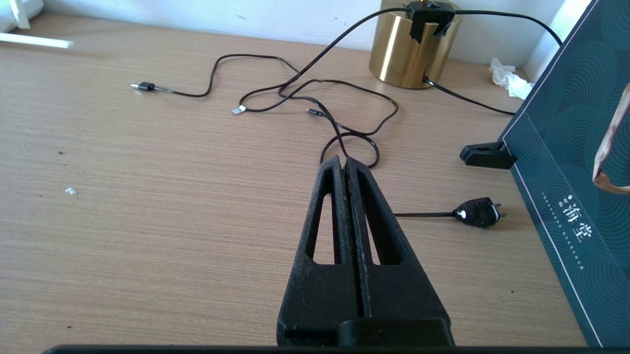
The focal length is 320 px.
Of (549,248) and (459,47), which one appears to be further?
(459,47)

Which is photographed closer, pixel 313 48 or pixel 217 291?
pixel 217 291

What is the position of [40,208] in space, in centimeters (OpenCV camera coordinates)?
(-26.7, 2.8, 30.1)

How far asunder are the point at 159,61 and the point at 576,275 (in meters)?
0.585

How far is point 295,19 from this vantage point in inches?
21.35

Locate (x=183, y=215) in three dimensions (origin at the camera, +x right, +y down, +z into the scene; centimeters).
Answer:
(-13.2, 3.6, 31.1)

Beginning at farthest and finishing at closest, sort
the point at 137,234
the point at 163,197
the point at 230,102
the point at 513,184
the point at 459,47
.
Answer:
the point at 459,47
the point at 230,102
the point at 513,184
the point at 163,197
the point at 137,234

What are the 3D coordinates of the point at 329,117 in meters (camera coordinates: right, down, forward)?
(0.016, -0.080, 0.412)

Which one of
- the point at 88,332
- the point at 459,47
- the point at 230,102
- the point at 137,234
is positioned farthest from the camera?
the point at 459,47

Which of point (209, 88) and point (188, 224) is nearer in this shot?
point (188, 224)

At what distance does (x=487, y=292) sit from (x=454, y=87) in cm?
34.2

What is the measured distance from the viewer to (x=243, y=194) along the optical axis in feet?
1.090

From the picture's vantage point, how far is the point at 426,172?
0.379 meters

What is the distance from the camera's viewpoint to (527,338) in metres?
0.259

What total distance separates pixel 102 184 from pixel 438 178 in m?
0.370

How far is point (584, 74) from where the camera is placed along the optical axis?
0.963 ft

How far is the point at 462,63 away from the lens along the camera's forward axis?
560mm

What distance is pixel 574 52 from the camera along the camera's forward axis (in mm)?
309

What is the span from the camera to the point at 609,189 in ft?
0.686

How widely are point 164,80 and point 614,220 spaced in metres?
0.533

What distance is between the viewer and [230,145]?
0.380 meters

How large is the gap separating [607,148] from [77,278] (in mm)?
431

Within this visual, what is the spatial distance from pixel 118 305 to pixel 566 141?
0.432 meters
